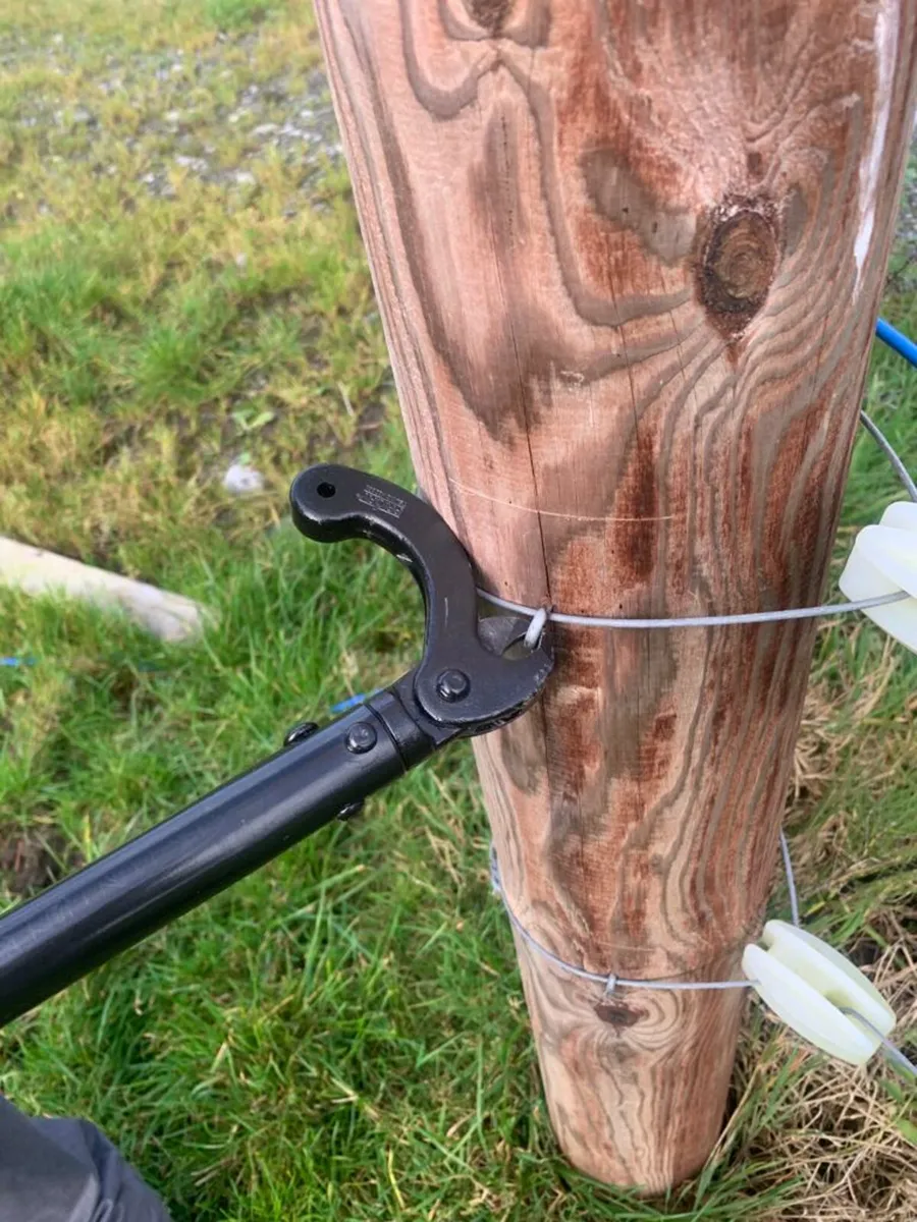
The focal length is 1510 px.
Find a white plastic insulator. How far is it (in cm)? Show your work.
Position in the image: (817, 991)
Endpoints: (762, 941), (878, 1046)
Span in the image = sqrt((878 - 762)**2 + (1046 - 941)**2) = 156 px
Real span ~ 7.7 cm
Depth = focal length * real span / span in the image = 1510 * 7.7 / 156 = 74.5 cm
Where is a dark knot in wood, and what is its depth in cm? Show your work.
Position in the image: (738, 264)
Endpoints: (725, 334), (750, 203)
Span in the image = sqrt((750 - 725)**2 + (334 - 203)**2) = 133 px
Real span ~ 4.4 cm
Depth = focal length * real span / span in the image = 1510 * 4.4 / 133 = 50.0 cm
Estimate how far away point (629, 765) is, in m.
0.66
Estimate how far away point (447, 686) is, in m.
0.58
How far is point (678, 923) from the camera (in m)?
0.75
